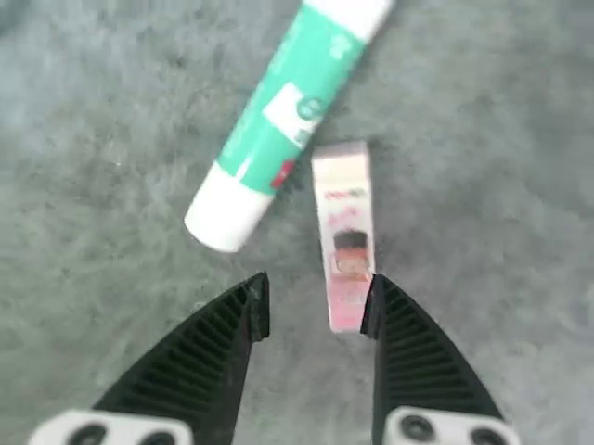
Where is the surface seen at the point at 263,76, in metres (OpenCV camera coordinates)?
(-0.013, -0.044, 0.125)

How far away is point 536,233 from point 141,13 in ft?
0.478

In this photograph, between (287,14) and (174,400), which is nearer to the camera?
(174,400)

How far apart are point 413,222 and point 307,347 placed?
0.064m

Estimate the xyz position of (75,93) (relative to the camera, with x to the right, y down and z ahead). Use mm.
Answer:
(-68, -38, 124)

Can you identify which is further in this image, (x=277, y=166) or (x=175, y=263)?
(x=175, y=263)

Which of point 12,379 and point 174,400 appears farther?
point 12,379

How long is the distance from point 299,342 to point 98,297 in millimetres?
74

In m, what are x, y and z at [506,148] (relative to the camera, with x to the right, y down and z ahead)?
(0.065, -0.024, 0.137)

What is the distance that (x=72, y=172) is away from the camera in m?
0.132

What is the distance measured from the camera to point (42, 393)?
0.530 ft

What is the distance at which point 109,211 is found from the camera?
0.448ft

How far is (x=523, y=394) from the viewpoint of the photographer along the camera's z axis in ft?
0.583

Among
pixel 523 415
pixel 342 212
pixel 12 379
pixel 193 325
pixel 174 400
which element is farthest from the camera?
pixel 523 415

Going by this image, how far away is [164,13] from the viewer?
118 millimetres

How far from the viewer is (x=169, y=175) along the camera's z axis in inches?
5.27

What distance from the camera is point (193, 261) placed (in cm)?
14.5

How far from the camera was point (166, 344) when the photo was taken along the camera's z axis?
0.319ft

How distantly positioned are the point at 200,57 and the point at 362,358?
124 millimetres

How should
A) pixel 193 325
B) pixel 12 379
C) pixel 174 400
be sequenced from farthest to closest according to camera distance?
pixel 12 379 → pixel 193 325 → pixel 174 400

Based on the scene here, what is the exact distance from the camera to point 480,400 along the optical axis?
8.2 cm

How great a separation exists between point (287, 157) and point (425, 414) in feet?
0.242
